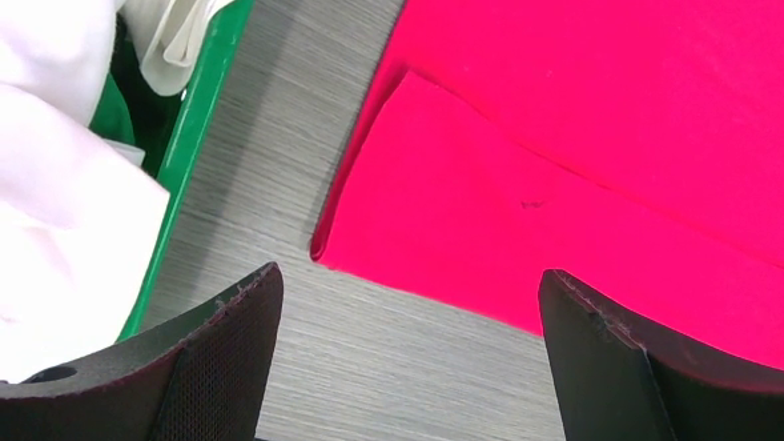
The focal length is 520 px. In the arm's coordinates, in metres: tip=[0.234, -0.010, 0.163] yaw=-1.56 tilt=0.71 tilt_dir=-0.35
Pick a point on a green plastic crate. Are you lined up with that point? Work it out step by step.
Green plastic crate: pixel (152, 131)
Where the gripper would land if lowered vertically: (338, 186)
Offset right in the image ≈ -0.088 m
Offset up in the image ≈ 0.033 m
Image right, in the arm's axes = (cos(yaw), sin(yaw)) = (cos(-1.56), sin(-1.56)) = (0.011, -1.000)
Image up, in the arm's axes = (-sin(yaw), cos(yaw)) = (1.000, 0.011)
Move = offset right · image right + offset up · image up = -0.088 · (0.011, -1.000) + 0.033 · (1.000, 0.011) = (0.032, 0.088) m
Goal = tip + move = (0.234, -0.010) + (0.032, 0.088) = (0.266, 0.078) m
Distance to move = √(0.032² + 0.088²) = 0.094 m
Lined up (within 0.02 m)? 0.094 ≥ 0.02, so no
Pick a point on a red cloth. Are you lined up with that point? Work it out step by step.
Red cloth: pixel (610, 95)
Where the gripper would land if lowered vertically: (338, 186)
Offset right in the image ≈ 0.170 m
Offset up in the image ≈ 0.050 m
Image right, in the arm's axes = (cos(yaw), sin(yaw)) = (cos(-1.56), sin(-1.56)) = (0.011, -1.000)
Image up, in the arm's axes = (-sin(yaw), cos(yaw)) = (1.000, 0.011)
Move = offset right · image right + offset up · image up = 0.170 · (0.011, -1.000) + 0.050 · (1.000, 0.011) = (0.052, -0.169) m
Goal = tip + move = (0.234, -0.010) + (0.052, -0.169) = (0.286, -0.179) m
Distance to move = √(0.052² + (-0.169)²) = 0.177 m
Lined up (within 0.02 m)? 0.177 ≥ 0.02, so no
